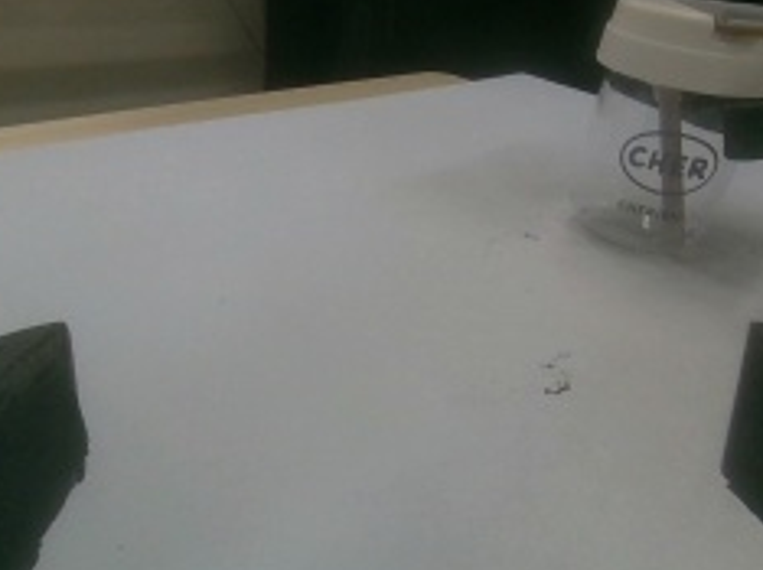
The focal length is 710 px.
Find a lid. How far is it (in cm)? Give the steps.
Pixel: (712, 47)
Opposite edges: (693, 90), (704, 2)
Span in pixels = √((704 - 693)² + (90 - 2)²) = 89 px
Physical span ≈ 3.7 cm
Depth = focal length · physical span / span in pixels = 710 · 3.7 / 89 = 29.5 cm
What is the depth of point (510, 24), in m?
1.238
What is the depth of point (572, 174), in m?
0.451
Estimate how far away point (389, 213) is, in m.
0.369
